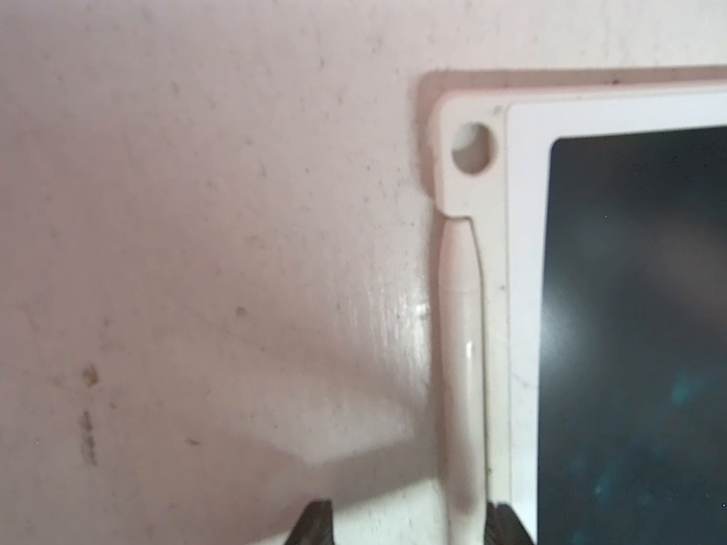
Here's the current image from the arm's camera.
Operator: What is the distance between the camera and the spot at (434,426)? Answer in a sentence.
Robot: The range from the camera to the spot at (434,426) is 10.4 cm.
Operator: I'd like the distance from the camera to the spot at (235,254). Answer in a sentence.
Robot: From where the picture was taken, the spot at (235,254) is about 8.4 cm away.
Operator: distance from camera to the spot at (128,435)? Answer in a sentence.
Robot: The range from the camera to the spot at (128,435) is 9.0 cm.
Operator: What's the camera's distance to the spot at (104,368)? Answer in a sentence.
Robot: The camera sees the spot at (104,368) at a depth of 8.6 cm.
